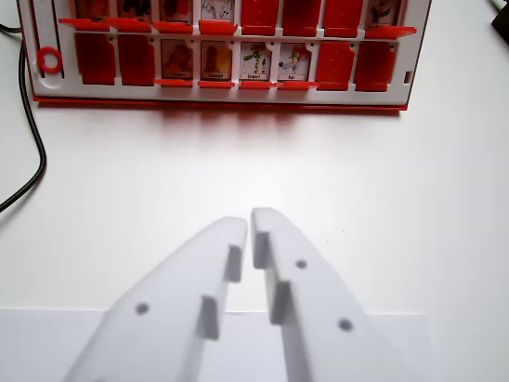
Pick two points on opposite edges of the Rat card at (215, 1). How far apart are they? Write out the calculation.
Physical span ~ 2.4 cm
Edges: (202, 1), (233, 2)
Apparent span = sqrt((233 - 202)**2 + (2 - 1)**2) = 31 px
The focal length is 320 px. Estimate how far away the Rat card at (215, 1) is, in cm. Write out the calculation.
Depth = focal length * physical span / apparent span = 320 * 2.4 / 31 = 24.8 cm
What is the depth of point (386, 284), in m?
0.22
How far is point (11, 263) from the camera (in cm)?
21.2
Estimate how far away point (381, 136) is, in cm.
26.8
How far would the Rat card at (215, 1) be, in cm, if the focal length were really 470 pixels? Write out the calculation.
Depth = focal length * physical span / apparent span = 470 * 2.4 / 31 = 36.4 cm
